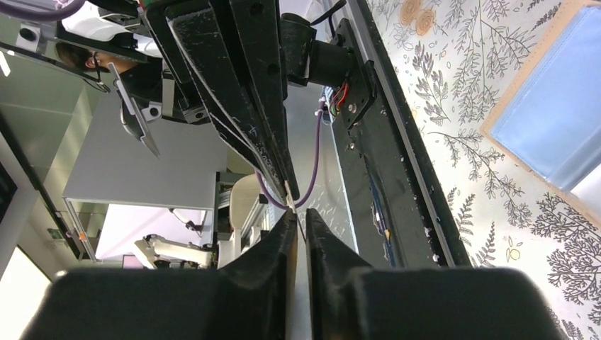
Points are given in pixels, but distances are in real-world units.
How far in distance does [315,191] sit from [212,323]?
0.523m

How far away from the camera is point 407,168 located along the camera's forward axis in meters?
0.338

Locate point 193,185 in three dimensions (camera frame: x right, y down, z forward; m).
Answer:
(-0.855, 0.096, 2.390)

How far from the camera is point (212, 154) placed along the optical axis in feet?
8.123

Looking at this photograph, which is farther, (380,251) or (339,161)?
(339,161)

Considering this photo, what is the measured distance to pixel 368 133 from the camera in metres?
0.416

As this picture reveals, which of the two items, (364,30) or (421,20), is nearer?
(421,20)

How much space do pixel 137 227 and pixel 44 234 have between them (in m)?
1.999

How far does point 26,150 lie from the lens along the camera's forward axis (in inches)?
130.49

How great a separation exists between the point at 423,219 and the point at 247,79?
227mm

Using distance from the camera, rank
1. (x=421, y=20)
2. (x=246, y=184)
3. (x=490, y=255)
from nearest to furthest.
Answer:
(x=490, y=255) → (x=421, y=20) → (x=246, y=184)

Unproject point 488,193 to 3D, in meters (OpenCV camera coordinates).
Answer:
(0.150, 0.016, 0.246)

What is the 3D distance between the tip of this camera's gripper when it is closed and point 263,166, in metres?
0.053

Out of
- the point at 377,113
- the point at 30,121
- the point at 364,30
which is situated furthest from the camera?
the point at 30,121

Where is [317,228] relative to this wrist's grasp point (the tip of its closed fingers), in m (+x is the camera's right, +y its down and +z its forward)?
(0.006, 0.001, -0.040)

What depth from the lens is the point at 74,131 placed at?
131.39 inches

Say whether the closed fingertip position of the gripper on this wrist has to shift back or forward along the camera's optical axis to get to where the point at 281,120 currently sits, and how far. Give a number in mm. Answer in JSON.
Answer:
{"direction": "forward", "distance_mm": 31}

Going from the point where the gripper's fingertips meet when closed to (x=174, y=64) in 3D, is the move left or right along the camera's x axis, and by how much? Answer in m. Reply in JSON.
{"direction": "left", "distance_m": 0.070}

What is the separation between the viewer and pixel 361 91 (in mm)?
430

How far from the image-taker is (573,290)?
7.35 inches

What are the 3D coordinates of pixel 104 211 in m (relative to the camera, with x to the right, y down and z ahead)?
(-1.950, 0.371, 2.979)

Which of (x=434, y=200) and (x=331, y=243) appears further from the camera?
(x=434, y=200)

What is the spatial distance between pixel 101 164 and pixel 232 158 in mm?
933

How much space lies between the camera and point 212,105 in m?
0.194

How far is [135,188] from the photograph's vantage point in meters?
2.247

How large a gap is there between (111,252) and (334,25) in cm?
322.3

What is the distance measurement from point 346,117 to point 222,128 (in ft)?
0.918
